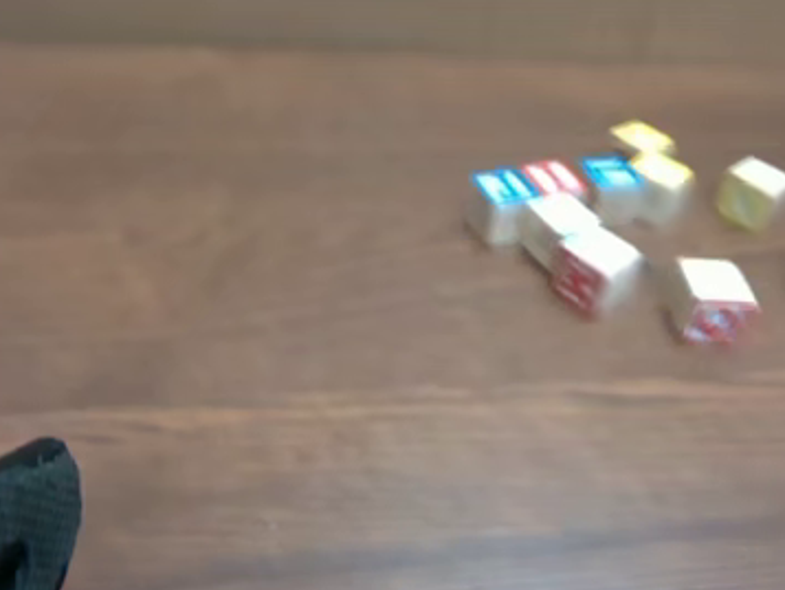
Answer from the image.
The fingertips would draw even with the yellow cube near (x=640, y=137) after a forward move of 15 inches.
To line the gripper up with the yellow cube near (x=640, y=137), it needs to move 5 inches right.
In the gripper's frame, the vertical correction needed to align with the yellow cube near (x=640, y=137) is 3 inches down.
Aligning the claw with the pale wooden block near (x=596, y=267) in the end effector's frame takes 3 inches right and 4 inches down.
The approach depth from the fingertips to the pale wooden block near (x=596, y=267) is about 9 inches.
